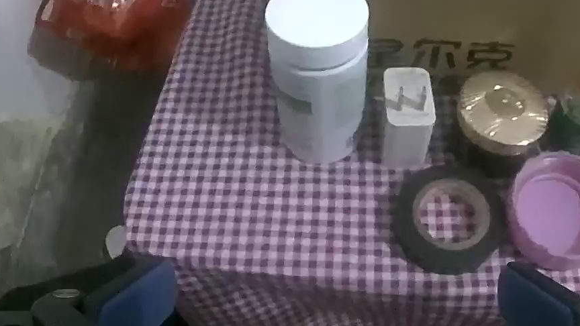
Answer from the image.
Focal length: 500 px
would the shiny metal cap located at [501, 108] be more than 0.1 m across
(yes/no)
no
